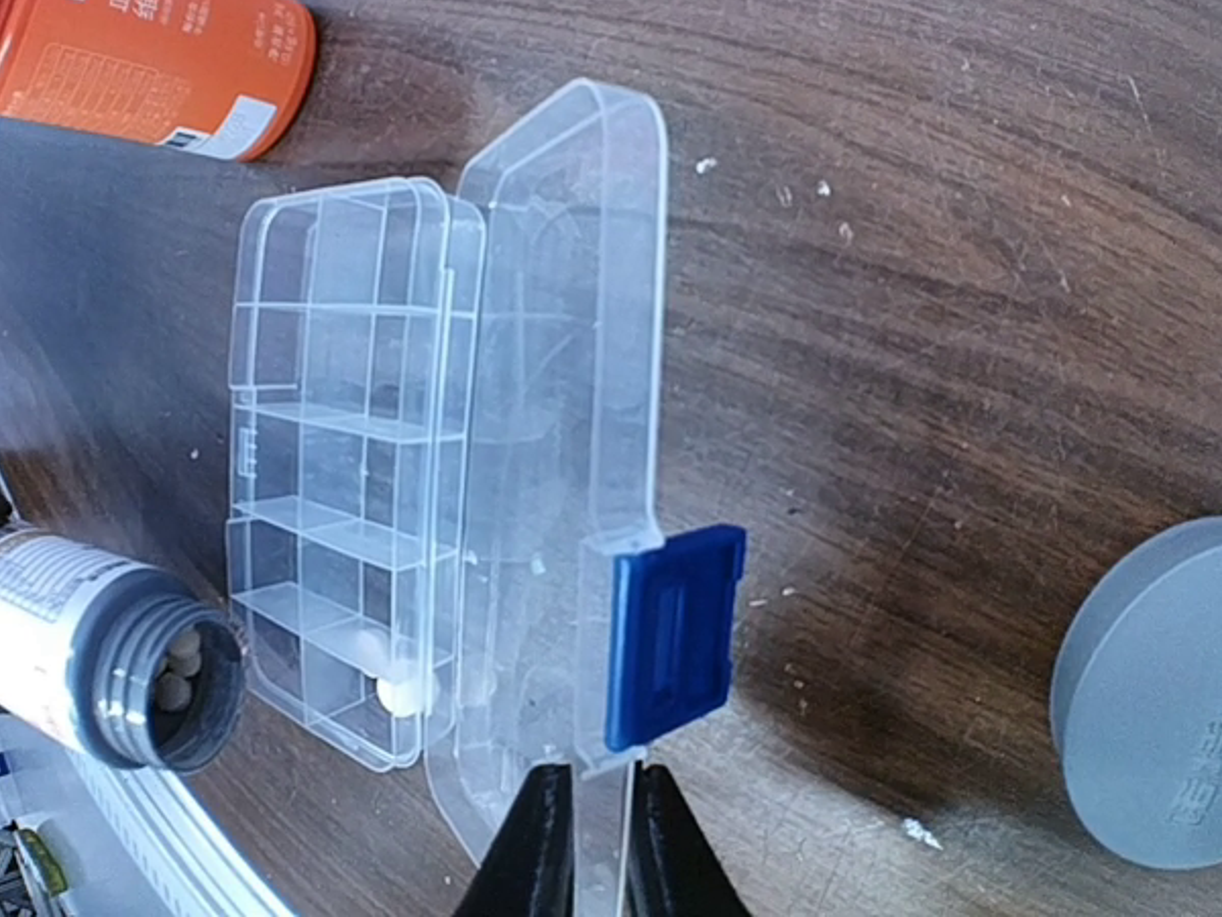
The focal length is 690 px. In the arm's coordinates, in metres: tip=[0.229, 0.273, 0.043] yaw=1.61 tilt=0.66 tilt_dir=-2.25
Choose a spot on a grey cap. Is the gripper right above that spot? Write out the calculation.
Grey cap: at (1151, 693)
Spot straight below the gripper: (686, 716)
Error right in the image ≈ 0.076 m
Error up in the image ≈ 0.017 m
Image right, in the arm's axes = (cos(yaw), sin(yaw)) = (cos(1.61), sin(1.61)) = (-0.039, 0.999)
Image up, in the arm's axes = (-sin(yaw), cos(yaw)) = (-0.999, -0.039)
Move = error right × image right + error up × image up = 0.076 × (-0.039, 0.999) + 0.017 × (-0.999, -0.039) = (-0.020, 0.075) m
New position = tip + move = (0.229, 0.273) + (-0.020, 0.075) = (0.209, 0.348) m
Distance to move = √((-0.020)² + 0.075²) = 0.078 m
Lined up (within 0.02 m)? 0.078 ≥ 0.02, so no
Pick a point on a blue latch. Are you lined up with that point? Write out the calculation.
Blue latch: at (671, 632)
Spot straight below the gripper: (686, 716)
Error right in the image ≈ 0.016 m, after correcting for the viewing angle (in raw pixels, the point is left of the landing spot)
Error up in the image ≈ 0.030 m
Image right, in the arm's axes = (cos(yaw), sin(yaw)) = (cos(1.61), sin(1.61)) = (-0.039, 0.999)
Image up, in the arm's axes = (-sin(yaw), cos(yaw)) = (-0.999, -0.039)
Move = error right × image right + error up × image up = 0.016 × (-0.039, 0.999) + 0.030 × (-0.999, -0.039) = (-0.031, 0.015) m
New position = tip + move = (0.229, 0.273) + (-0.031, 0.015) = (0.198, 0.288) m
Distance to move = √((-0.031)² + 0.015²) = 0.034 m
Lined up (within 0.02 m)? 0.034 ≥ 0.02, so no
